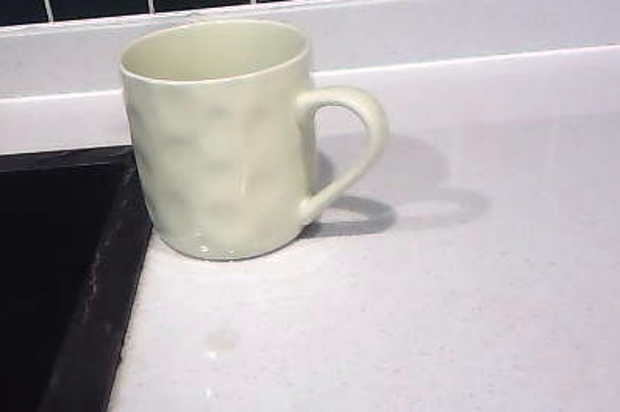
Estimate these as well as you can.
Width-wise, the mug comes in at 11.3 centimeters.
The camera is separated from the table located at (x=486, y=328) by 27.5 centimeters.
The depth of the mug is 29.7 centimeters.
